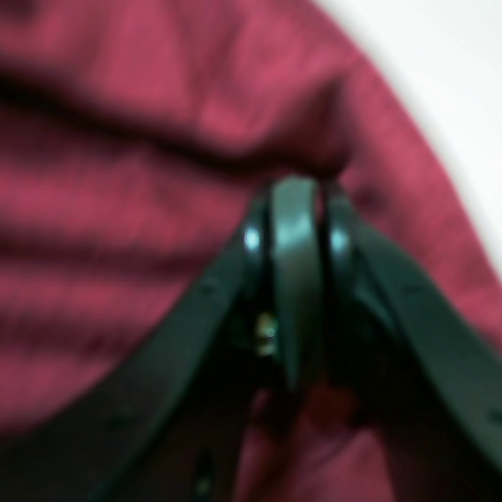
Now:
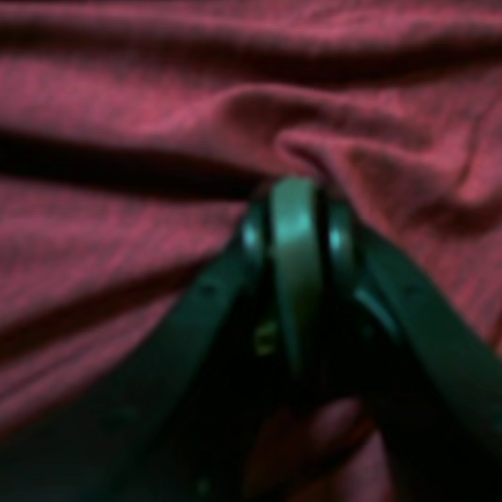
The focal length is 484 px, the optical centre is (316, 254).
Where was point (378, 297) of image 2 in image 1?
on the gripper
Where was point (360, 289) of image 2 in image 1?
on the gripper
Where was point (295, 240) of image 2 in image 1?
moved
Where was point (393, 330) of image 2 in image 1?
on the gripper
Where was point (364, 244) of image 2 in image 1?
on the gripper
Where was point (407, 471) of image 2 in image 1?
on the gripper
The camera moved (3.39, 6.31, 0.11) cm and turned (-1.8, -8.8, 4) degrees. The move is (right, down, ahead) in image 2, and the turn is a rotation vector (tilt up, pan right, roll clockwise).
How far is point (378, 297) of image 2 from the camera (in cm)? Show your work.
Same point in image 1: it moves with the camera, so can't triangulate
Depth by eye ≈ 8.5 cm
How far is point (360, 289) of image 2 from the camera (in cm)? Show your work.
Same point in image 1: it moves with the camera, so can't triangulate
Depth by eye ≈ 9.0 cm
